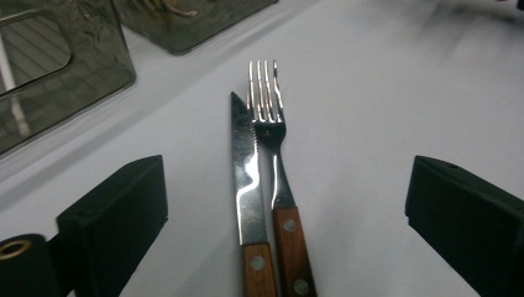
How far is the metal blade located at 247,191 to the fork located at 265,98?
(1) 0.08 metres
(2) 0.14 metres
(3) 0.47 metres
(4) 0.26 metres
1
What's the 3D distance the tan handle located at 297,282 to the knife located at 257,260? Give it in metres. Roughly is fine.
0.02 metres.
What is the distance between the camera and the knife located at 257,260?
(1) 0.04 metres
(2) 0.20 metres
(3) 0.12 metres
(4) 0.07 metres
3
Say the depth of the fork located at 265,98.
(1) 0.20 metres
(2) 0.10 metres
1
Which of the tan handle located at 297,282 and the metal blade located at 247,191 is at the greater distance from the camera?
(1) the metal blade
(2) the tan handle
1
